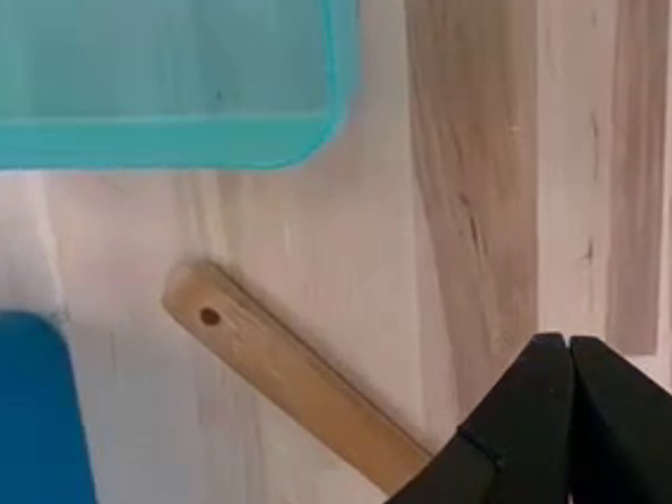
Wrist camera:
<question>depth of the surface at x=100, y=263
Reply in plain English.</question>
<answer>Around 30.8 centimeters.</answer>
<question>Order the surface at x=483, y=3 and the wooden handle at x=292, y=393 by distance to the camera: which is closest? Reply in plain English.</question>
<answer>That would be the surface at x=483, y=3.</answer>
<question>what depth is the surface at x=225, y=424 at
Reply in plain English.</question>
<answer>31.4 centimeters.</answer>
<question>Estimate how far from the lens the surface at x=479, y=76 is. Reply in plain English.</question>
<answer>Estimated at 25.8 centimeters.</answer>
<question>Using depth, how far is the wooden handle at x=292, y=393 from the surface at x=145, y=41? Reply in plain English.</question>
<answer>Close to 13.6 centimeters.</answer>
